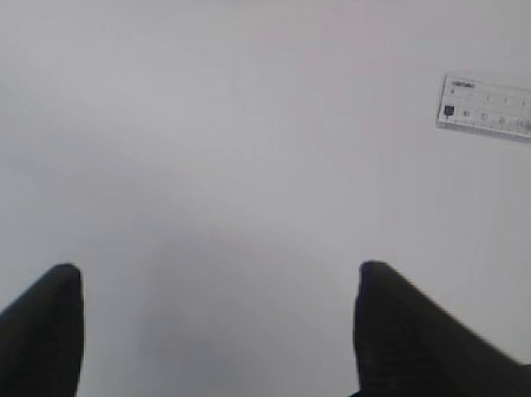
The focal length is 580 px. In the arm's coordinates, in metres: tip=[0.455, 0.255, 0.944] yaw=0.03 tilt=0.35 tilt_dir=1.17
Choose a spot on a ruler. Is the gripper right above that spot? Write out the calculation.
Ruler: pixel (517, 113)
Spot straight below the gripper: (161, 197)
Gap right in the picture ≈ 0.194 m
Gap up in the picture ≈ 0.045 m
Picture right, in the arm's axes = (cos(yaw), sin(yaw)) = (cos(0.03), sin(0.03)) = (1.000, 0.030)
Picture up, in the arm's axes = (-sin(yaw), cos(yaw)) = (-0.030, 1.000)
Move = gap right * picture right + gap up * picture up = 0.194 * (1.000, 0.030) + 0.045 * (-0.030, 1.000) = (0.193, 0.051) m
Goal = tip + move = (0.455, 0.255) + (0.193, 0.051) = (0.648, 0.306) m
Length of the move = sqrt(0.193^2 + 0.051^2) = 0.200 m
Lined up (within 0.02 m)? 0.200 >= 0.02, so no
